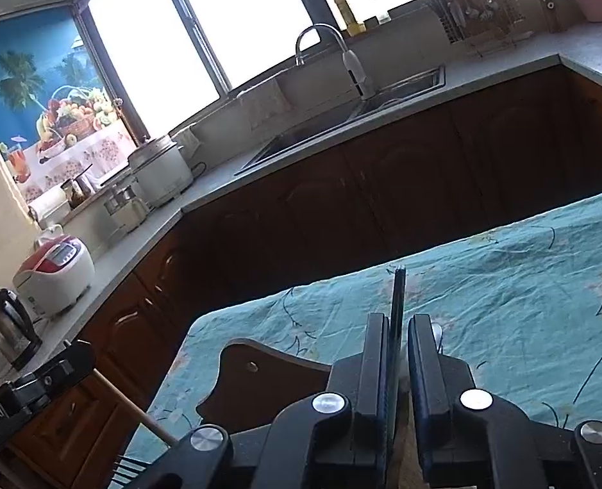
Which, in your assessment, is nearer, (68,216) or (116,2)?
(68,216)

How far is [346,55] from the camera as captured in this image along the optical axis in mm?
1398

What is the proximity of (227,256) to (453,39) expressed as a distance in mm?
1194

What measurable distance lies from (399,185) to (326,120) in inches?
18.28

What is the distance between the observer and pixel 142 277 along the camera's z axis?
1.302m

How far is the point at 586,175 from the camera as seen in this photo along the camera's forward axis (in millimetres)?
943

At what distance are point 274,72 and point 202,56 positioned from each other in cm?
45.9

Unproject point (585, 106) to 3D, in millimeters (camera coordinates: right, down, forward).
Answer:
(691, -344, 747)

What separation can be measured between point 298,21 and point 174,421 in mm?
1774

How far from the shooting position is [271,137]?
1800 mm

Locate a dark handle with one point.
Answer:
[397, 296]

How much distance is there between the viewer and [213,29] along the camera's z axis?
183.9cm

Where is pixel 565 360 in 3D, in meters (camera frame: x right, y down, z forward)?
(0.207, 0.099, 0.257)

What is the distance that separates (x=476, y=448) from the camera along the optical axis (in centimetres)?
6.4

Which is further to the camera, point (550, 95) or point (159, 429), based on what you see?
point (550, 95)

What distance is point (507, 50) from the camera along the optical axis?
109.1cm

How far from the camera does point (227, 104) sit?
1828 mm

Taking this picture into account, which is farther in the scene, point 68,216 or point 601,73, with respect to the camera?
point 68,216
